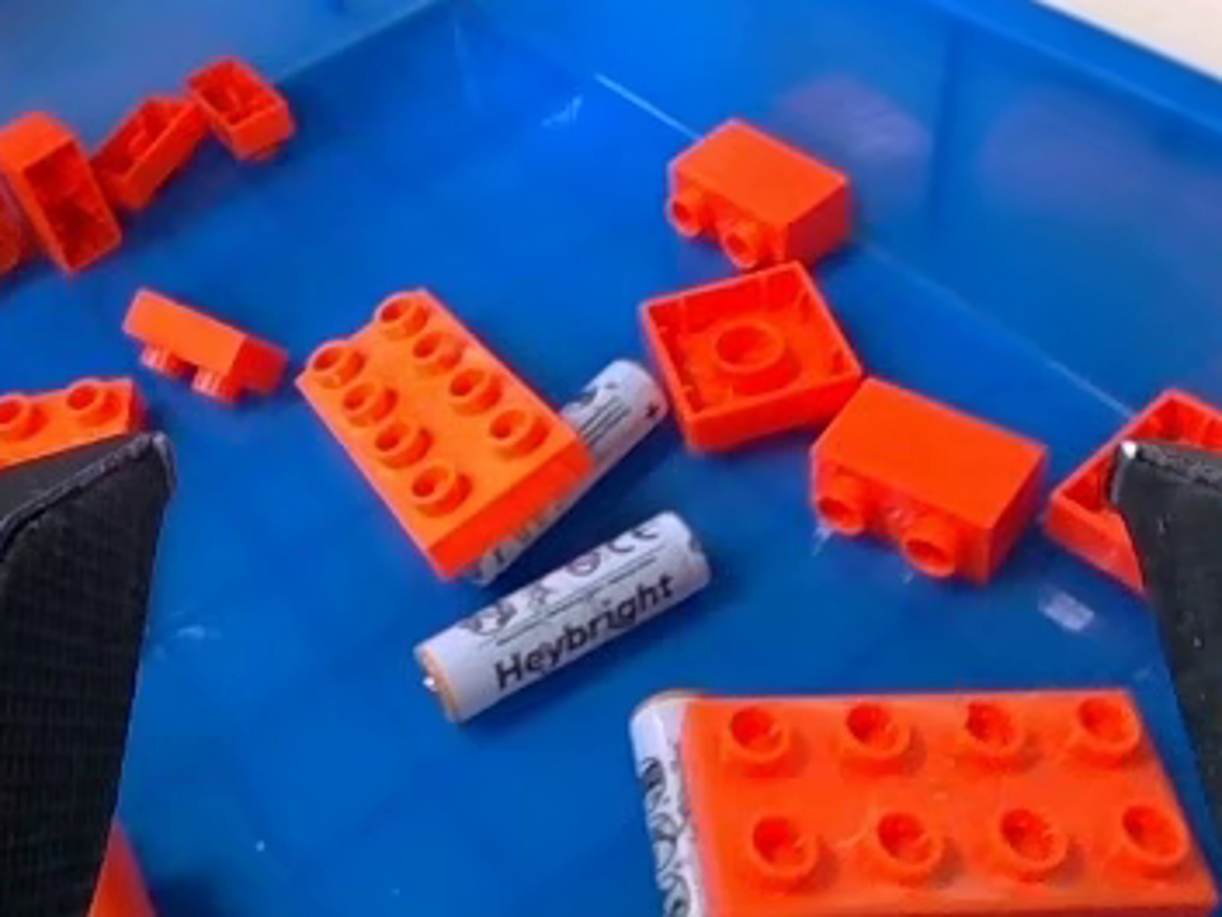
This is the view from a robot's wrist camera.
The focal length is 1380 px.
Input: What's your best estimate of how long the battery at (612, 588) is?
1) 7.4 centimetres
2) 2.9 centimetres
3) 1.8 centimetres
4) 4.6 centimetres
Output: 4
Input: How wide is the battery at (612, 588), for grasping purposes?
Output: 1.3 centimetres
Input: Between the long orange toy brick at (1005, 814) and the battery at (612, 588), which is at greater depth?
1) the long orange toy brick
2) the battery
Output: 2
